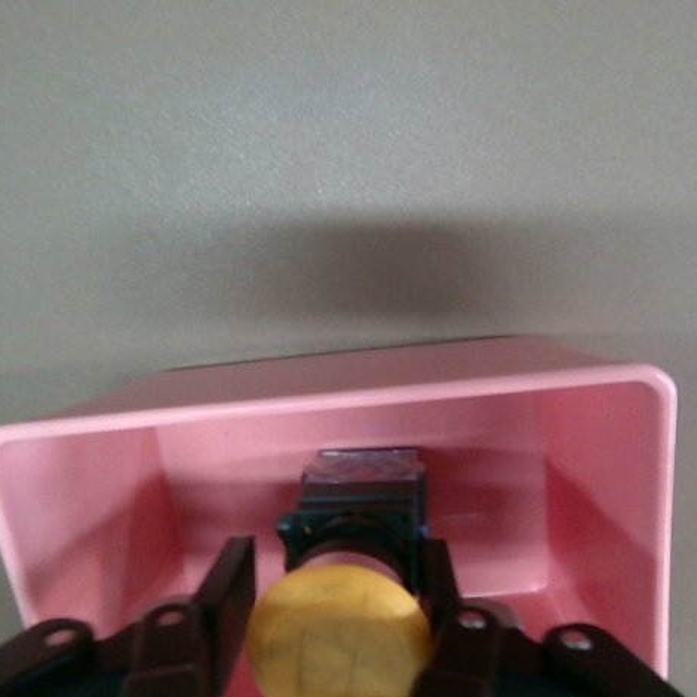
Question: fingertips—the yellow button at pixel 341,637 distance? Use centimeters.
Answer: It measures 4.8 centimeters.

